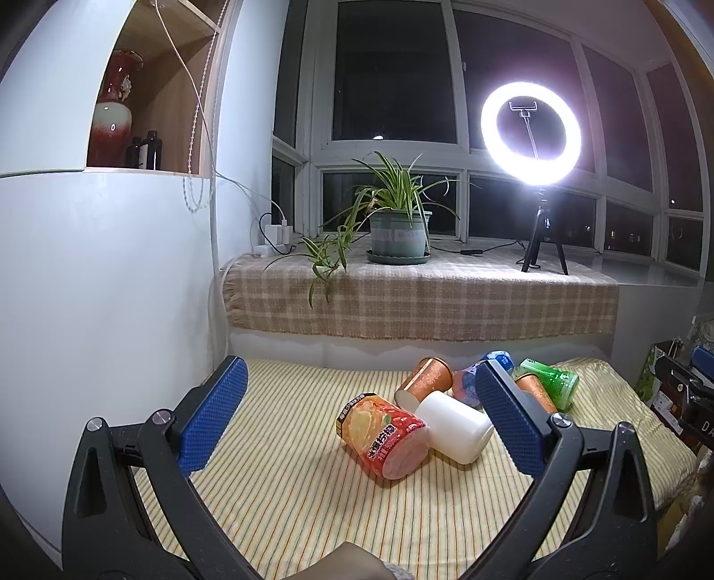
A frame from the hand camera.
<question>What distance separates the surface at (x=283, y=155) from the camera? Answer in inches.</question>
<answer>36.2</answer>
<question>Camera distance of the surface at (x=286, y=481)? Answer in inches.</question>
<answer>10.1</answer>
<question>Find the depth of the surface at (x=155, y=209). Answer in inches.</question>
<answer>13.4</answer>
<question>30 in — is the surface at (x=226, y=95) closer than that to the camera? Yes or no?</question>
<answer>Yes.</answer>
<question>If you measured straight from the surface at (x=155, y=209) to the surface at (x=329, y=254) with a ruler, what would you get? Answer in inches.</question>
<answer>12.0</answer>
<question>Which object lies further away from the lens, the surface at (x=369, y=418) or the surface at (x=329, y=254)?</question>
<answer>surface at (x=329, y=254)</answer>
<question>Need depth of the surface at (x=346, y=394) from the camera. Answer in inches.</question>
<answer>17.6</answer>
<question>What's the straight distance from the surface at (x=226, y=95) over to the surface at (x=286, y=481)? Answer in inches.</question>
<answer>28.2</answer>
